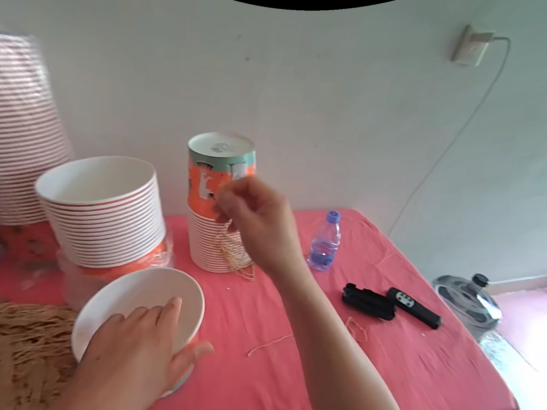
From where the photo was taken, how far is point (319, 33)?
0.65 meters

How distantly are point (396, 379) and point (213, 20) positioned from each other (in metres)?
0.92

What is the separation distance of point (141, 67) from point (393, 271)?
84.4 centimetres

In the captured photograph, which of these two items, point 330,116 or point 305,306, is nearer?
point 305,306

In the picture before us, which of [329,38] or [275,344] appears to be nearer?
[275,344]

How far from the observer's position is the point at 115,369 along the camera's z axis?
24.9cm

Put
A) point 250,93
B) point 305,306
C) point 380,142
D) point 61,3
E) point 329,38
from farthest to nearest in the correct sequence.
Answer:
point 380,142 → point 250,93 → point 329,38 → point 61,3 → point 305,306

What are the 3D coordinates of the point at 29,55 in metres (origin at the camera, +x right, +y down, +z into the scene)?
(-0.386, -0.236, 0.392)

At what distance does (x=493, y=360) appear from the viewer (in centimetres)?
123.5

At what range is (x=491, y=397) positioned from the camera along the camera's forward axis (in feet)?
1.41

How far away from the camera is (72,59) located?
0.54 m

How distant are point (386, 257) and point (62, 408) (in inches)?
26.85

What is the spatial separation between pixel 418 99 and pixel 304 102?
34.1cm

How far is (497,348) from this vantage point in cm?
124.8

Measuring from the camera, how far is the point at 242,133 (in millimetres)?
779

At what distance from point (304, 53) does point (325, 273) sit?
1.943 ft

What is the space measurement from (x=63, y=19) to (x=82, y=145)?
254mm

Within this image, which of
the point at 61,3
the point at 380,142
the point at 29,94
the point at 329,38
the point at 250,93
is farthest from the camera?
the point at 380,142

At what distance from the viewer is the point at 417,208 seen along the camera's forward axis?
4.032ft

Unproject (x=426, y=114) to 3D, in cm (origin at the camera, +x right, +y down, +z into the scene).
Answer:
(45.6, -26.9, 73.8)

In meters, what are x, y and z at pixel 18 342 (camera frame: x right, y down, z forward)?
(-0.383, 0.207, 0.374)

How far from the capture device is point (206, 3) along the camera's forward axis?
0.66 metres

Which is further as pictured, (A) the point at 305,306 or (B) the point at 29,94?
(B) the point at 29,94
